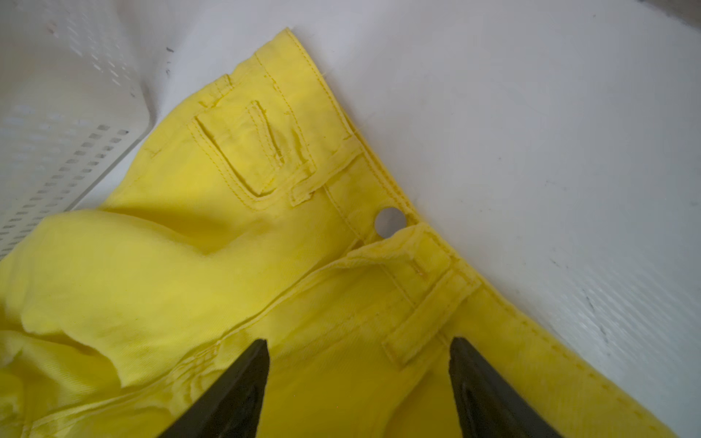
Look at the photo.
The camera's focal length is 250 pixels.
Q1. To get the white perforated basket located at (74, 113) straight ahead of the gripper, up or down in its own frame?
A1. Shift up.

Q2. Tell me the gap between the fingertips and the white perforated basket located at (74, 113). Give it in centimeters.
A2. The gap is 24.3 cm.

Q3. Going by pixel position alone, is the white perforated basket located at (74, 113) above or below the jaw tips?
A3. The white perforated basket located at (74, 113) appears above the jaw tips in the image.

